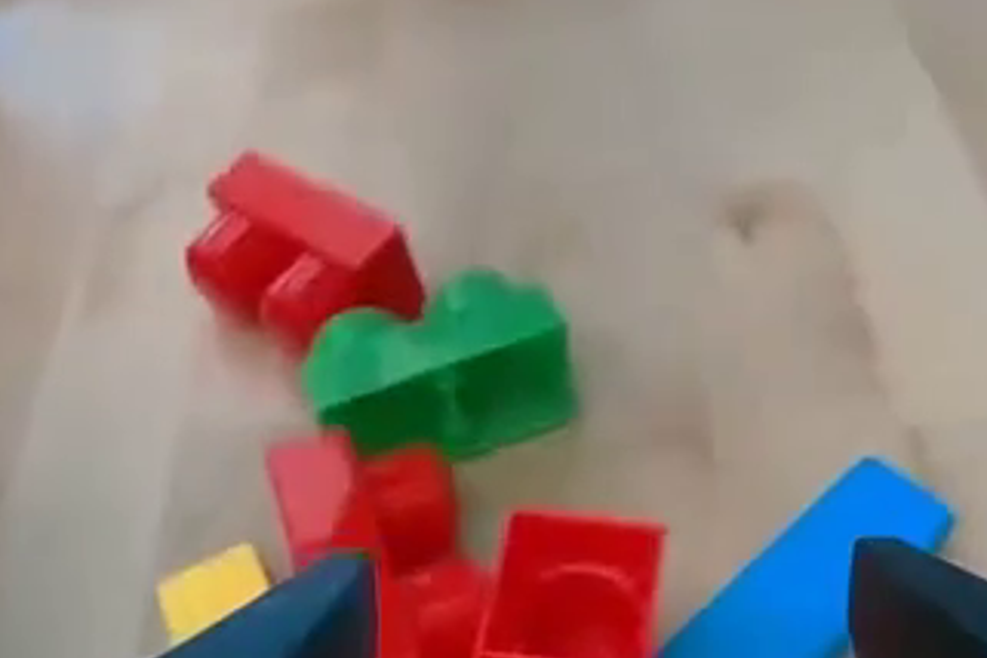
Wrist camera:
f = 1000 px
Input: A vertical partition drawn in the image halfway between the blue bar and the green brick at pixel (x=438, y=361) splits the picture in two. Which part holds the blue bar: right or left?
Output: Right
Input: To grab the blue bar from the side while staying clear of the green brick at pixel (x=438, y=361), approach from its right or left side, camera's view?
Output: Right
